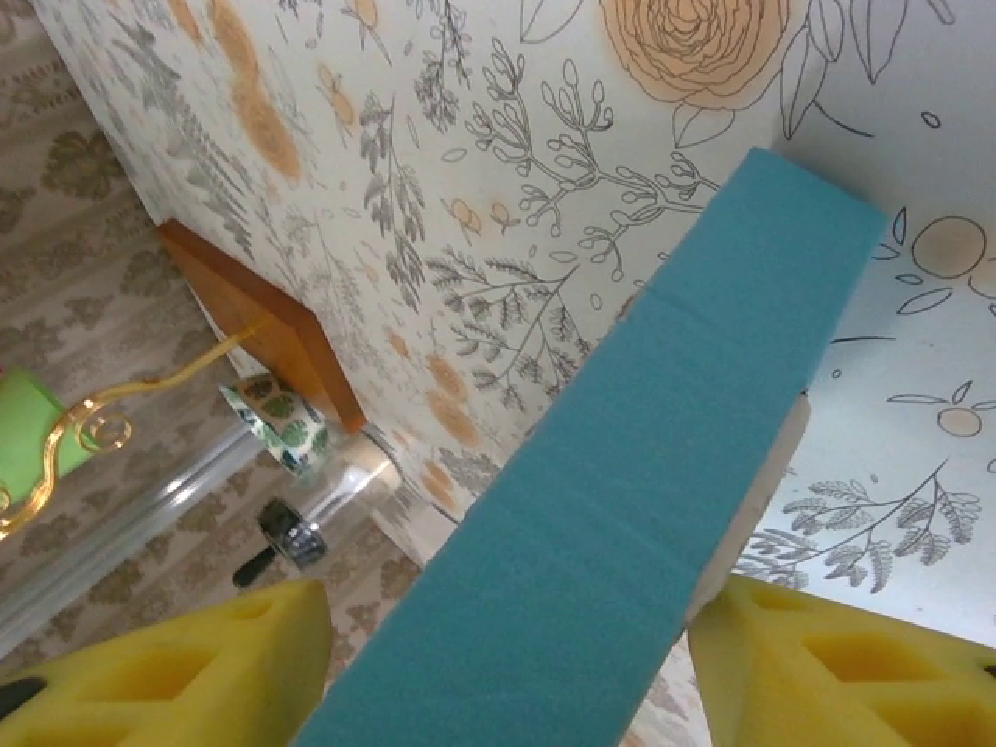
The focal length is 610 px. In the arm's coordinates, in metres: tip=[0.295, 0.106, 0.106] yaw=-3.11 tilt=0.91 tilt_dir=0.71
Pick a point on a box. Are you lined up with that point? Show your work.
Box: at (655, 483)
Where the gripper would land, going straight down: (811, 280)
Offset right in the picture: about 0.008 m (as if seen from straight overhead; perspective puts the point's pixel left of the landing spot)
Offset up in the picture: about 0.026 m (as if seen from straight overhead; perspective puts the point's pixel below the landing spot)
Picture right, in the arm's axes = (cos(yaw), sin(yaw)) = (cos(-3.11), sin(-3.11)) = (-1.000, -0.032)
Picture up, in the arm's axes = (-sin(yaw), cos(yaw)) = (0.032, -1.000)
Move = offset right * picture right + offset up * picture up = 0.008 * (-1.000, -0.032) + 0.026 * (0.032, -1.000) = (-0.007, -0.026) m
Goal = tip + move = (0.295, 0.106) + (-0.007, -0.026) = (0.288, 0.080) m
Distance to move = sqrt((-0.007)^2 + (-0.026)^2) = 0.027 m
Lined up (within 0.02 m)? 0.027 >= 0.02, so no
